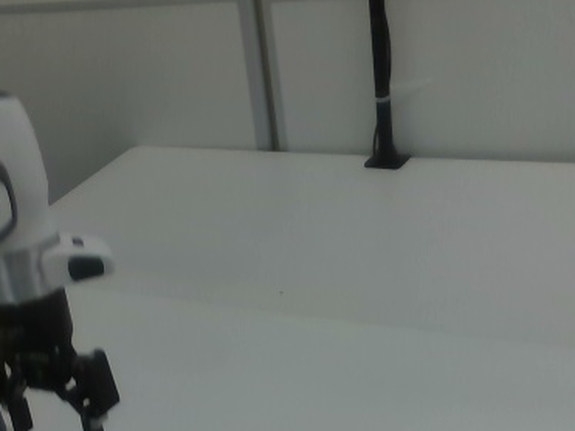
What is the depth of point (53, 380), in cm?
88.3
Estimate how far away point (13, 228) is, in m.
0.799
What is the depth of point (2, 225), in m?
0.759
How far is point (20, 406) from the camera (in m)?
0.951
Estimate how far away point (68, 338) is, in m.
0.879
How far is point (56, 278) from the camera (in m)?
0.836
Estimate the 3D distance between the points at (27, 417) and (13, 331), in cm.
14.3
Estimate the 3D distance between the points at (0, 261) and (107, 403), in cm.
16.9
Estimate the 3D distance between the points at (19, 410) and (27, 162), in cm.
27.2
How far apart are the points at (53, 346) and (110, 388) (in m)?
0.067
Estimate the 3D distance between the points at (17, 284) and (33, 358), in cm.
9.5
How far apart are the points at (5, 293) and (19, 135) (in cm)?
13.7
